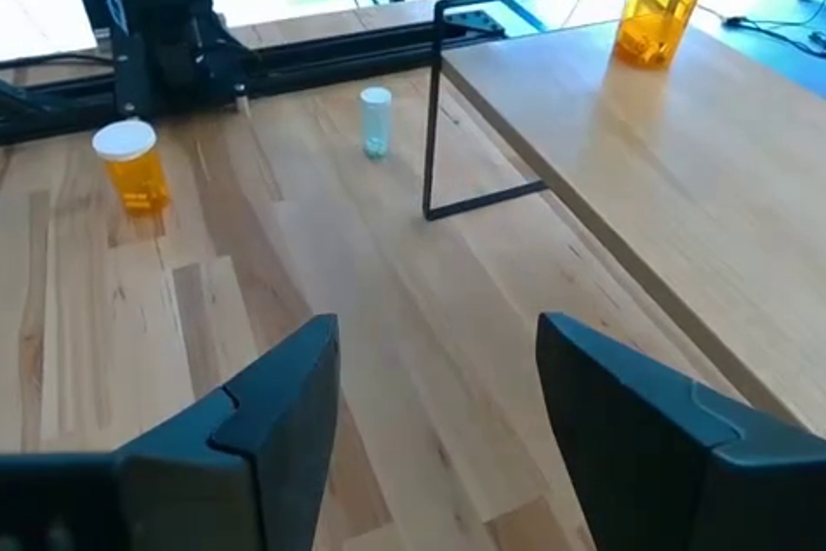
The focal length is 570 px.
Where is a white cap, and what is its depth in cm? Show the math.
Pixel: (126, 139)
Opposite edges: (95, 148), (154, 133)
Apparent size = √((154 - 95)² + (148 - 133)²) = 61 px
Actual size ≈ 4.4 cm
Depth = focal length × actual size / apparent size = 570 × 4.4 / 61 = 41.1 cm
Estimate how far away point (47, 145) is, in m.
0.526
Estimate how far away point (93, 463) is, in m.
0.035
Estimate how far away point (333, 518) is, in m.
0.297
